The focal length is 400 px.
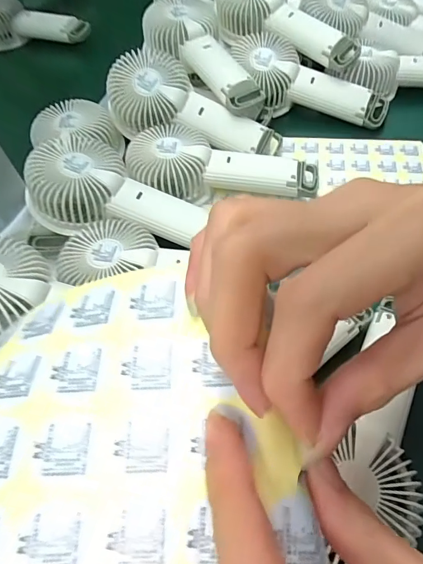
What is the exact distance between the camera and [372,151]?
0.410 meters

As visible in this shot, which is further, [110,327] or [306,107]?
[306,107]

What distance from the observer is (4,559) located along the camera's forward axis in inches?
4.91

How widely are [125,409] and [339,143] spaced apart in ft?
1.235

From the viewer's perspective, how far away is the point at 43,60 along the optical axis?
0.609m

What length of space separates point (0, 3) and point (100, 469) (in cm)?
68.3

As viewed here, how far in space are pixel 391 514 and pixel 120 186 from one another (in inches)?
12.00

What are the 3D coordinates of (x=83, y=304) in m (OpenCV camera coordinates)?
(-0.052, 0.009, 0.168)

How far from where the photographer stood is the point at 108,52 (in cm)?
94.6

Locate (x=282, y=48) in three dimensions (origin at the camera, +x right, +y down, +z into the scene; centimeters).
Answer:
(7.7, -25.3, 43.1)

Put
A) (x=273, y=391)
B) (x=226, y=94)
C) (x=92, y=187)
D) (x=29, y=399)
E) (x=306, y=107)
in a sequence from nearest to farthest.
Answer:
(x=273, y=391), (x=29, y=399), (x=92, y=187), (x=226, y=94), (x=306, y=107)

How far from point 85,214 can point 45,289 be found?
0.308ft

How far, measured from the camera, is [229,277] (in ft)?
0.375

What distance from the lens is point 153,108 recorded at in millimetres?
397

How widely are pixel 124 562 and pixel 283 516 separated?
50mm

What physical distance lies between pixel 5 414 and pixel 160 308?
0.211 ft

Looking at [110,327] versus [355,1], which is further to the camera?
[355,1]

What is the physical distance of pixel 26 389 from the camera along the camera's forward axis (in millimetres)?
150

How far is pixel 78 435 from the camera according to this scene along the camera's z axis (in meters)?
0.138

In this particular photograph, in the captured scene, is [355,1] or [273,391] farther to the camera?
[355,1]

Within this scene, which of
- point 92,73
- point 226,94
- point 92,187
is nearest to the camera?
point 92,187

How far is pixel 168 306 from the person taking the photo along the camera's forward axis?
0.155m

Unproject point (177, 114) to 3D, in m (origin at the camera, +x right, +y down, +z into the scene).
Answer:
(-0.033, -0.164, 0.396)
